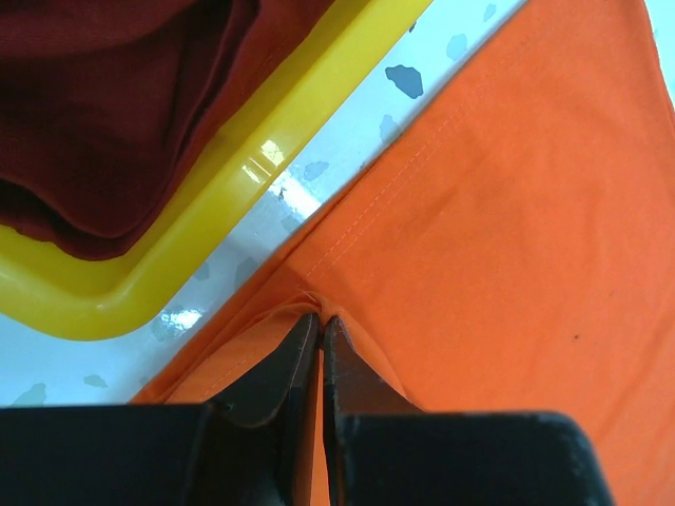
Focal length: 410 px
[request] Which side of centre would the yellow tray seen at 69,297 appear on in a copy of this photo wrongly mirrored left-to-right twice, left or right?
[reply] left
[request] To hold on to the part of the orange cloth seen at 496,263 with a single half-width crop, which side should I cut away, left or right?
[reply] left
